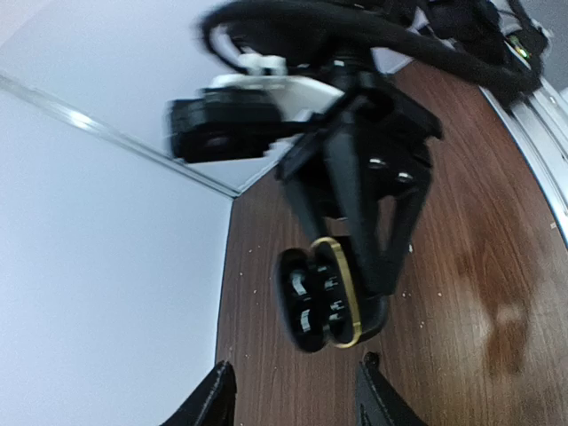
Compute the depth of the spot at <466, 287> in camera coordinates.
28.9 centimetres
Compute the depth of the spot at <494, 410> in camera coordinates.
20.7 centimetres
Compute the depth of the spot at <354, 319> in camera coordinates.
12.4 centimetres
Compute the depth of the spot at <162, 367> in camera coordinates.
58.2 centimetres
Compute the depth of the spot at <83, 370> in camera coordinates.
46.4 centimetres
